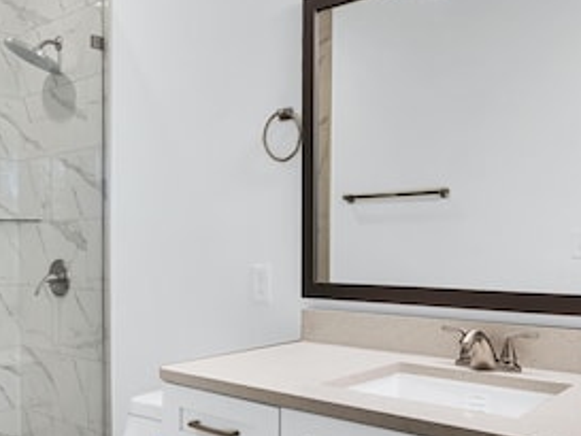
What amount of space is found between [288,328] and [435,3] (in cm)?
101

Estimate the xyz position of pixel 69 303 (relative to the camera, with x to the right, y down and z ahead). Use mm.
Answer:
(-894, 351, 2583)

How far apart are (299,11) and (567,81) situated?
85cm

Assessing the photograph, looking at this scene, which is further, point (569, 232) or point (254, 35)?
point (254, 35)

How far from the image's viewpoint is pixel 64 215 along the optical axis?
2585 mm

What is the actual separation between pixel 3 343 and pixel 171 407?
1.40m

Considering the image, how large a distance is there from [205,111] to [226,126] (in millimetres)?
121

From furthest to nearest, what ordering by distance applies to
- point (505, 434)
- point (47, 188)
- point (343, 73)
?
point (47, 188) → point (343, 73) → point (505, 434)

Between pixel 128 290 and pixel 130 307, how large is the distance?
7 centimetres

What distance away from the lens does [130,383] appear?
245cm

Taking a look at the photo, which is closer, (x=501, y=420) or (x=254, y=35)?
(x=501, y=420)

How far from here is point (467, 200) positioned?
1.58m

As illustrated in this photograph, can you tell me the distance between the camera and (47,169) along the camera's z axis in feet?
8.49

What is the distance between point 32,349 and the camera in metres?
2.61

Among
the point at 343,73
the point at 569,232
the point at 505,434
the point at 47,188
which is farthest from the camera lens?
the point at 47,188

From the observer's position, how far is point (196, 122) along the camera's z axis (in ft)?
7.25

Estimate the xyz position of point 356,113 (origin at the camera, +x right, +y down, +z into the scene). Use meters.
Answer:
(0.19, -0.29, 1.80)

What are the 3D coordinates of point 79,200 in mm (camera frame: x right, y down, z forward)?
(-844, -63, 2586)

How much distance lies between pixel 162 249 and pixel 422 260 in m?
1.05

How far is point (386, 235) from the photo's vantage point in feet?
5.68

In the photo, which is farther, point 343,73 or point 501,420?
point 343,73

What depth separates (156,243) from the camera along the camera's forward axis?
2.35 m

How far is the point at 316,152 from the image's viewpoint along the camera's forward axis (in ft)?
6.06
